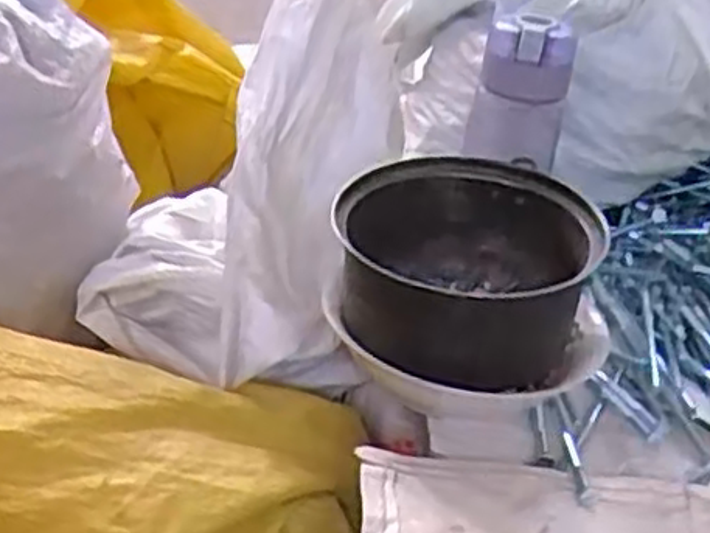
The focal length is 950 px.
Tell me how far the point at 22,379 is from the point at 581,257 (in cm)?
38.0

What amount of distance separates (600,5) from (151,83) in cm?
47.1

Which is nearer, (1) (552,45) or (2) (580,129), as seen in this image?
(1) (552,45)

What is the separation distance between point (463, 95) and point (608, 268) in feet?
0.657

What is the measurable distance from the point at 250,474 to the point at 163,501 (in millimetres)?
67

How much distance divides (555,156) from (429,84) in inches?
5.38

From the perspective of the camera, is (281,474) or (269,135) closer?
(281,474)

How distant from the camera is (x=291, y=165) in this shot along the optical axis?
0.796 meters

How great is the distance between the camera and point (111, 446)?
0.580 metres

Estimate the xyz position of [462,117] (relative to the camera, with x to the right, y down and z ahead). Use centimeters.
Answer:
(9.5, -13.5, 87.3)

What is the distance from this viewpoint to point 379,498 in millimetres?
554

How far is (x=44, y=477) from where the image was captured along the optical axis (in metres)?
0.547

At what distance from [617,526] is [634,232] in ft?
1.307

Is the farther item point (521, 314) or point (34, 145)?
point (34, 145)

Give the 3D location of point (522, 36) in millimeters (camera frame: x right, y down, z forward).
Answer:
(125, -174, 734)

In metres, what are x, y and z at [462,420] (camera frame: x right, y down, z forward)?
(0.072, 0.105, 0.663)

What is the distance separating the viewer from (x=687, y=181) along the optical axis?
3.284 ft

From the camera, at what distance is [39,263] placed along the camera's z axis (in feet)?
2.244

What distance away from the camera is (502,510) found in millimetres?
571

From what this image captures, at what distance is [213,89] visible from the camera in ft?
3.287

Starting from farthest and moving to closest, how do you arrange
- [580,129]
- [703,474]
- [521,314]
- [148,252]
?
1. [580,129]
2. [148,252]
3. [703,474]
4. [521,314]

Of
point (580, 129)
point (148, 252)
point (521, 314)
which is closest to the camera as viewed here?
point (521, 314)

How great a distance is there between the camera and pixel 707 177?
101.0 cm
